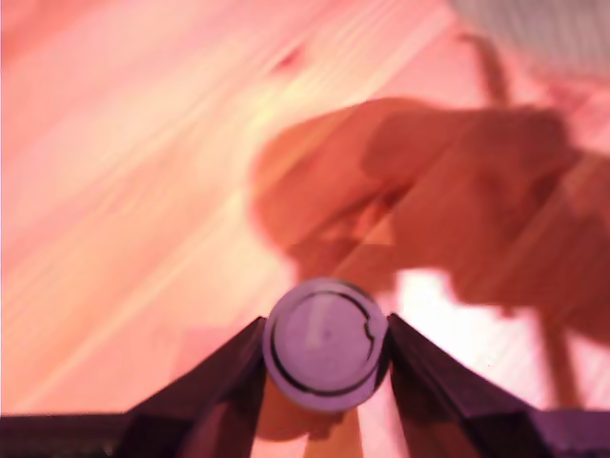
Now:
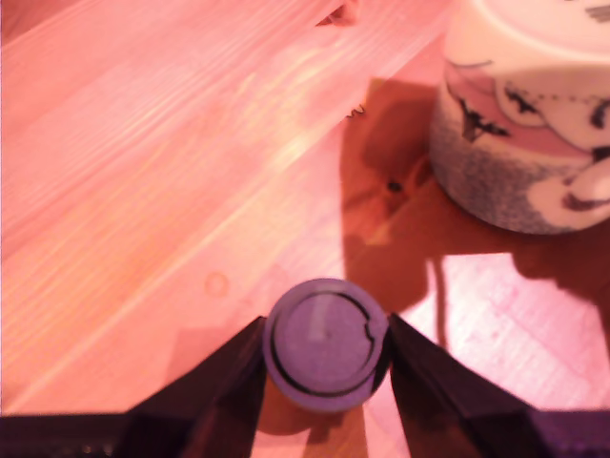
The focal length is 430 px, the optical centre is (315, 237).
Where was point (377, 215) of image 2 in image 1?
[336, 253]
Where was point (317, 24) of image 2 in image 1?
[276, 65]
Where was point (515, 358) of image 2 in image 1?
hidden
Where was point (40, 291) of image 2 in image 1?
out of view
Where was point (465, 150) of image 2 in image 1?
moved
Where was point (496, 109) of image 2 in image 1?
moved
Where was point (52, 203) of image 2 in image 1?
out of view
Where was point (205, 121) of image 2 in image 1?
[164, 165]
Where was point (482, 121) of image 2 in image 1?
moved
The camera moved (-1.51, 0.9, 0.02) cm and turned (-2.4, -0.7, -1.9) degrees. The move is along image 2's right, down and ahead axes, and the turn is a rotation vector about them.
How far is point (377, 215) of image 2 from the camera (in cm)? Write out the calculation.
Match in image 1: (336, 253)
Lens distortion: small
With the camera's turn undone = (336, 253) rotated by (2.4, 0.7, 1.9) degrees = (341, 236)
Parallax in x = 341 − 377 = -36 px
Pixels from centre = 341 − 315 = 26 px
Depth = (focal length × move right − pixels from centre × move ahead) ÷ parallax = (430 × (-1.51) − 26 × 0.02) ÷ (-36) = (-649.3 − 0.52) ÷ (-36) = -649.82 ÷ (-36) = 18.1 cm
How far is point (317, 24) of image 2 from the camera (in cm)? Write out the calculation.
Match in image 1: (276, 65)
Lens distortion: small
With the camera's turn undone = (276, 65) rotated by (2.4, 0.7, 1.9) degrees = (287, 43)
Parallax in x = 287 − 317 = -30 px
Pixels from centre = 287 − 315 = -28 px
Depth = (focal length × move right − pixels from centre × move ahead) ÷ parallax = (430 × (-1.51) − (-28) × 0.02) ÷ (-30) = (-649.3 − (-0.56)) ÷ (-30) = -648.74 ÷ (-30) = 21.6 cm
